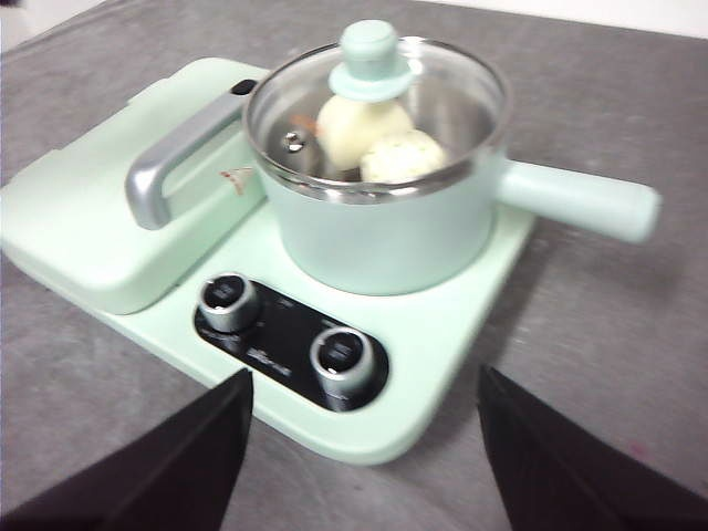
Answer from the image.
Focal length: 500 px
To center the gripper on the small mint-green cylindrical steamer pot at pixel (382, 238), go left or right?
Right
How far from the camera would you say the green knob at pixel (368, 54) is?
~10.5 inches
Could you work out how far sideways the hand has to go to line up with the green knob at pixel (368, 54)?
Right 0.1 inches
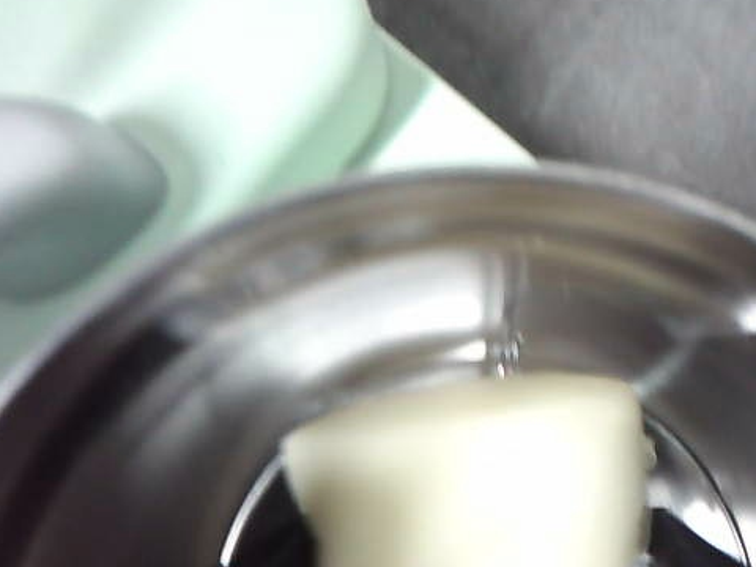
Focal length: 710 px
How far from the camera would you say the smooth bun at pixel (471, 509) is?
~3.9 inches
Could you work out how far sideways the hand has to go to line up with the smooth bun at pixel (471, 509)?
Left 0.1 inches
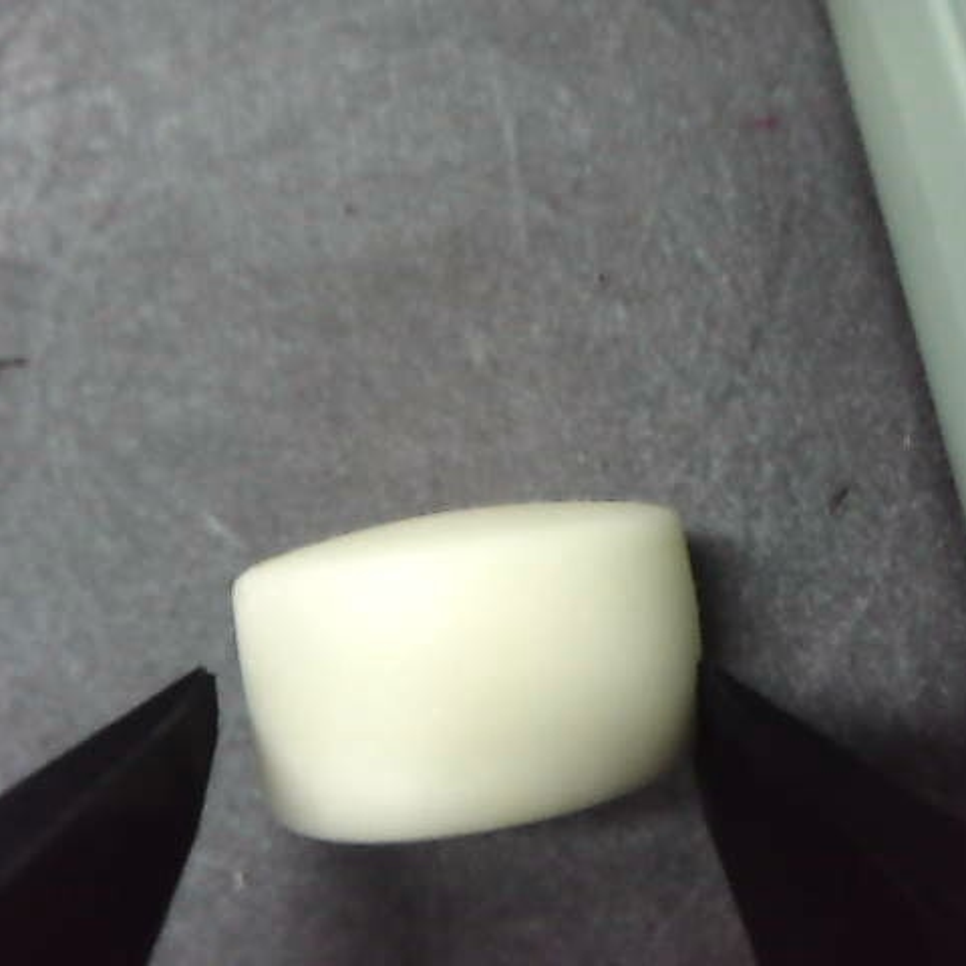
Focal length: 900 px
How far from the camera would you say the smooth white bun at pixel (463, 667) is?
~3.9 inches
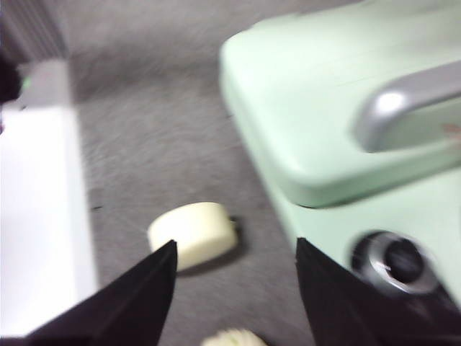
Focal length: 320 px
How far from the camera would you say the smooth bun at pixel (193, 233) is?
~9.1 inches
